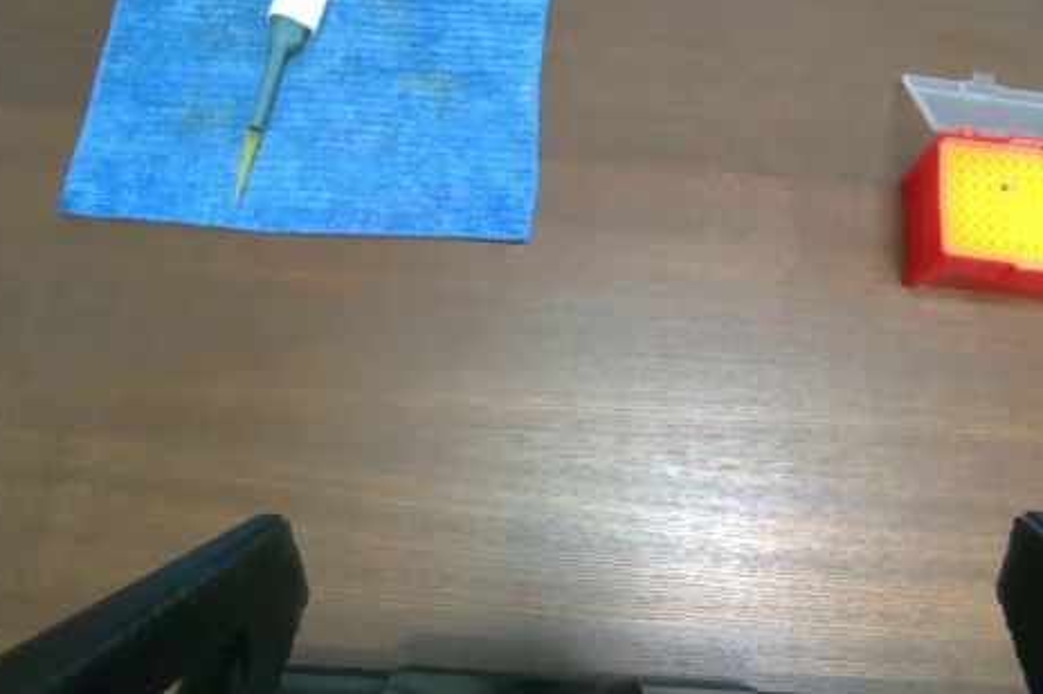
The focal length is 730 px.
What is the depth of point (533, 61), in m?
0.51
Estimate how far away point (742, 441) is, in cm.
44.5
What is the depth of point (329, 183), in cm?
47.5
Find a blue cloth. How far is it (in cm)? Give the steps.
Position in the image: (403, 131)
Endpoints: (107, 49), (541, 63)
Size in pixels = sqrt((541 - 107)^2 + (63 - 49)^2) = 434 px
Real size ≈ 29.5 cm
Distance = focal length * real size / size in pixels = 730 * 29.5 / 434 = 49.6 cm
